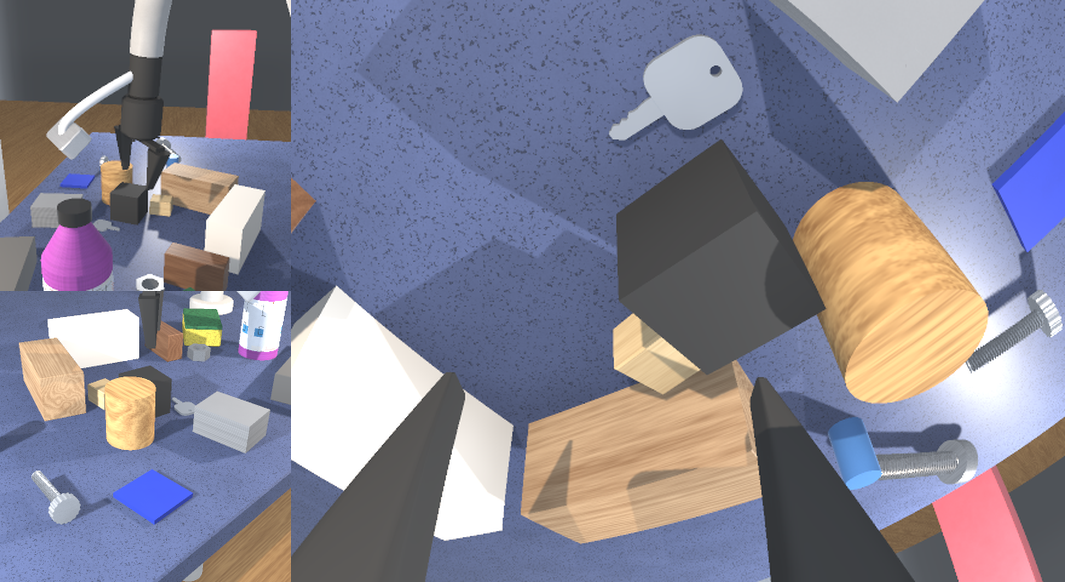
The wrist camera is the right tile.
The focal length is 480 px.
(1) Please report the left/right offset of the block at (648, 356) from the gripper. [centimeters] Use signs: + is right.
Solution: +1.2
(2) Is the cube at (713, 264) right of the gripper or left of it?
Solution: right
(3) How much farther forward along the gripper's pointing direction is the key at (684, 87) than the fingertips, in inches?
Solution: 3.3
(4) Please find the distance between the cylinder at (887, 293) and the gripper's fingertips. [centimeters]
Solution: 9.1
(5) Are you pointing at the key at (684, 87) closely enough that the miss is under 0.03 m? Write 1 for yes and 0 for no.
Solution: 0
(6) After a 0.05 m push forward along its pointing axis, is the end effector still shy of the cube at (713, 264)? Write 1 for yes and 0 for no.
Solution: 0
